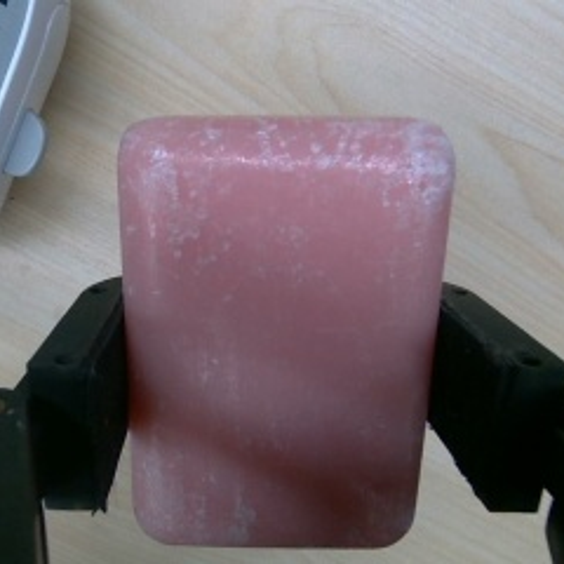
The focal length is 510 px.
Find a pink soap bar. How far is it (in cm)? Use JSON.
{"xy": [283, 212], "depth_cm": 7.5}
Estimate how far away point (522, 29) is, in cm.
17.3
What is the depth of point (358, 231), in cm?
7.5
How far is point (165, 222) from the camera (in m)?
0.076
